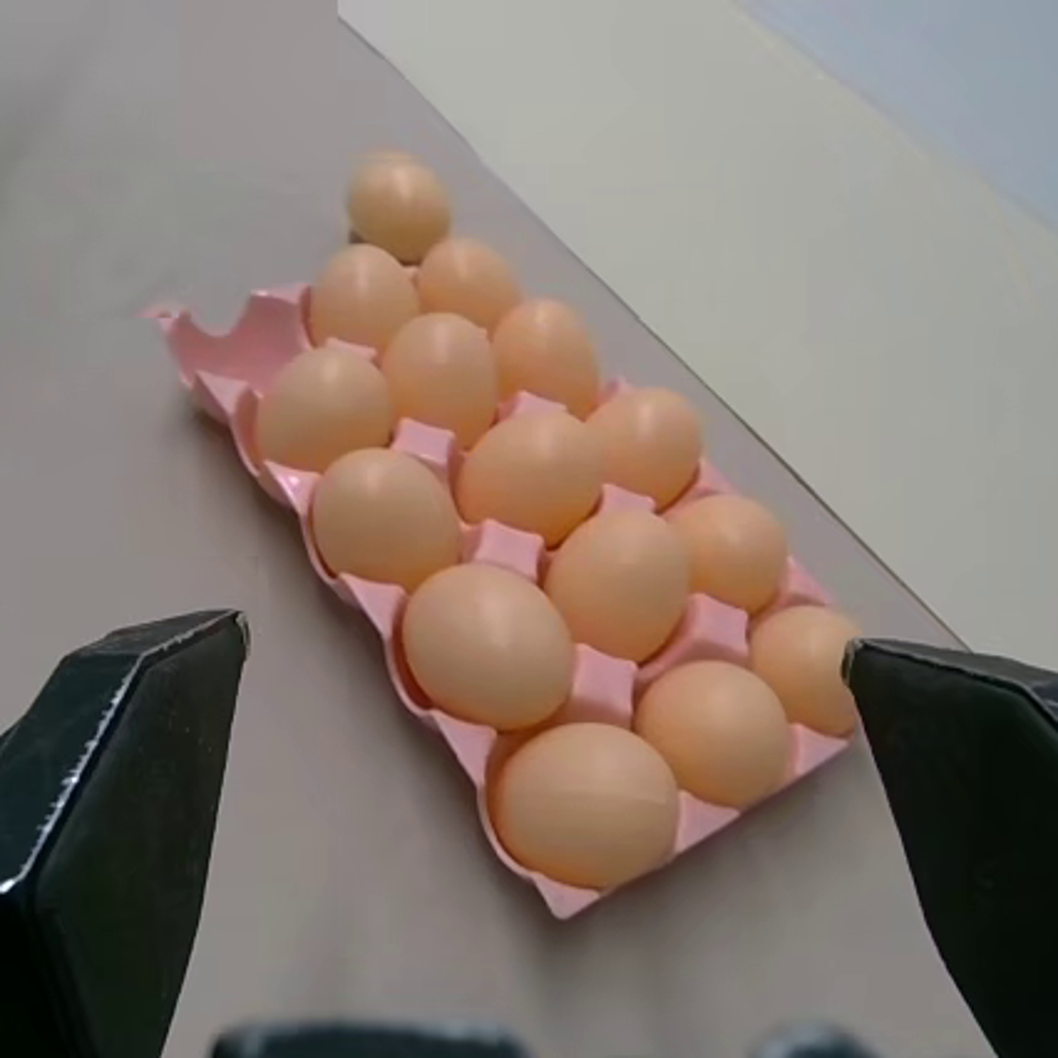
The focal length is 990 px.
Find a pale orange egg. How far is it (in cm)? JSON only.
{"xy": [582, 805], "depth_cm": 21.9}
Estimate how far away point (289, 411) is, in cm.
28.1
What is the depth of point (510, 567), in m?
0.269
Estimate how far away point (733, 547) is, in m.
0.285
